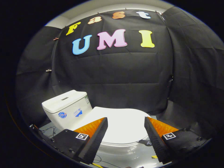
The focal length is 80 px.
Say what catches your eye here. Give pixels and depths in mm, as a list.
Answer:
- white tank (66, 108): 391 mm

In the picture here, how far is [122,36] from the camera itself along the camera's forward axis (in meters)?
0.753

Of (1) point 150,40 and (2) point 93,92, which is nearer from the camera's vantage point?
(1) point 150,40

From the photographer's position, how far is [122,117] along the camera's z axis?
1.668ft

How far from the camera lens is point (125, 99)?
939 mm

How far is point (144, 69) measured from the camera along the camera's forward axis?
79.4cm

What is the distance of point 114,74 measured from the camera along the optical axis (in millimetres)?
892

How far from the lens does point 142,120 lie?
0.430m

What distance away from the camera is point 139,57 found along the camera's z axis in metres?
0.774

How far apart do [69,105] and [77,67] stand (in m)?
0.737

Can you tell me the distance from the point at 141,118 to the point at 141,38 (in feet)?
3.185

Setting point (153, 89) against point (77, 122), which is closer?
point (77, 122)

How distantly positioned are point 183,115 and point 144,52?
3.285 feet

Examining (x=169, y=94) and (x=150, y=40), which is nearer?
(x=150, y=40)

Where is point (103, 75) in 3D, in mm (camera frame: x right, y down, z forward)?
(-105, -123, 924)

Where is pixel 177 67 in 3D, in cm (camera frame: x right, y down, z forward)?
(73.8, -23.8, 59.9)

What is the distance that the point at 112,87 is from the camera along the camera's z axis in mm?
936

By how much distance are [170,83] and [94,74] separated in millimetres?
1011
